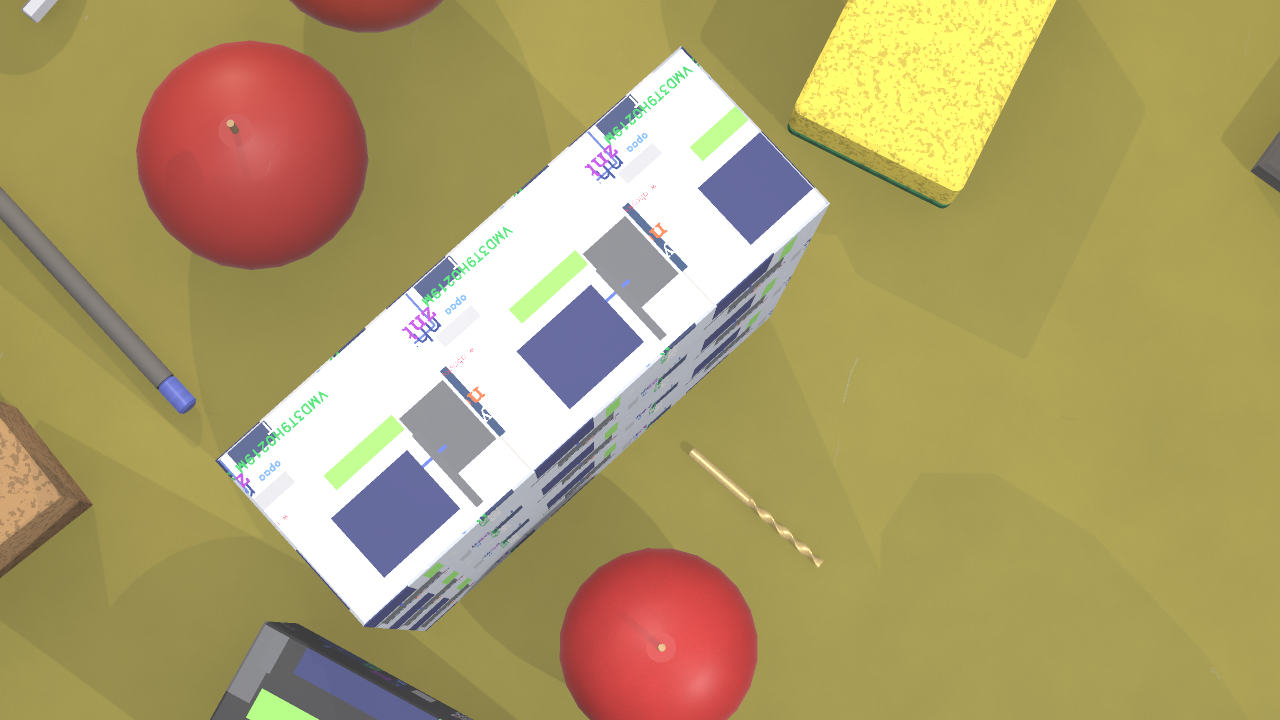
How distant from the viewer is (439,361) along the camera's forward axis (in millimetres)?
581

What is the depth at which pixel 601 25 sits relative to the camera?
810 millimetres

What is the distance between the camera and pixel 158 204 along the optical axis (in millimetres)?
742

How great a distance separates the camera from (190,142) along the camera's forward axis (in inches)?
28.59

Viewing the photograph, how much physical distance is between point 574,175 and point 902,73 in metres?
0.23

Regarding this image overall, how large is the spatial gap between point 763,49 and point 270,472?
12.37 inches

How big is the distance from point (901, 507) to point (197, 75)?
0.30 metres

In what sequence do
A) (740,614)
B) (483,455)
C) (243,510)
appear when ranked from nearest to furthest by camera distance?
(483,455)
(740,614)
(243,510)

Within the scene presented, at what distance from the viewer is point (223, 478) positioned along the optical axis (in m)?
0.78

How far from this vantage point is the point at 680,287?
1.919ft

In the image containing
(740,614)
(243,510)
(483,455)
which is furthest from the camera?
(243,510)

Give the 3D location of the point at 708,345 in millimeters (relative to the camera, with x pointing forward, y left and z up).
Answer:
(680, -22, 5)

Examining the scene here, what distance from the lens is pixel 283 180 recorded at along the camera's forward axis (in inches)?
28.67

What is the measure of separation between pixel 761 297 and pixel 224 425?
22.3cm

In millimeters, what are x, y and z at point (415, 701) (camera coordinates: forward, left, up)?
(708, 75, -114)

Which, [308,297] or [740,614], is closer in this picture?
[740,614]

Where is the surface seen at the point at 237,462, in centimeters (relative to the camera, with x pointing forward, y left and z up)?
(57.6, 10.9, -2.8)

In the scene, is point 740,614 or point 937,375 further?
point 937,375

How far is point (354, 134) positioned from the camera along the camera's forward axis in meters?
0.75

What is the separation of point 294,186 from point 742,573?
0.708 ft

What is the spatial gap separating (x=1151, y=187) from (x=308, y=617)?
355 mm

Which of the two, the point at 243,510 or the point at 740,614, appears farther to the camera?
the point at 243,510

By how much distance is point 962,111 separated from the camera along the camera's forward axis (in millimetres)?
773
